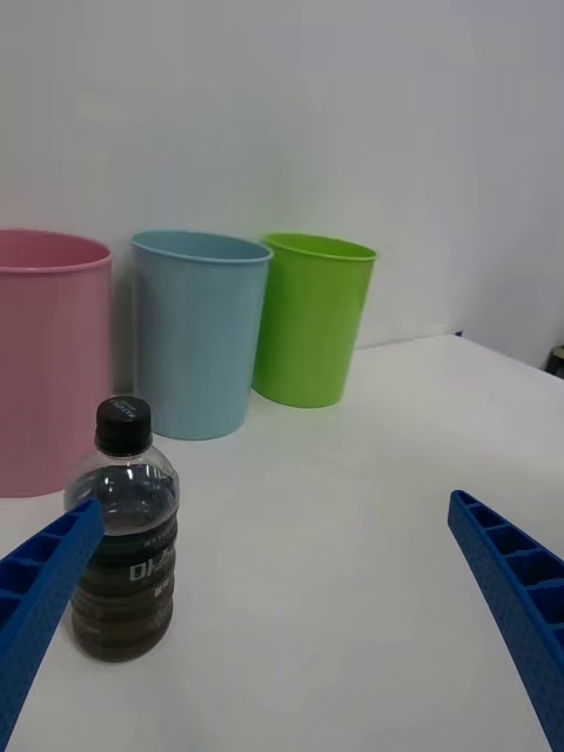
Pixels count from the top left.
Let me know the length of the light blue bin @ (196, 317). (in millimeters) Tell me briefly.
close to 261 millimetres

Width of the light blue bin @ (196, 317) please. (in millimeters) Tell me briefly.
Roughly 143 millimetres.

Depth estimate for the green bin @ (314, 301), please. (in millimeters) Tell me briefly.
About 603 millimetres from the camera.

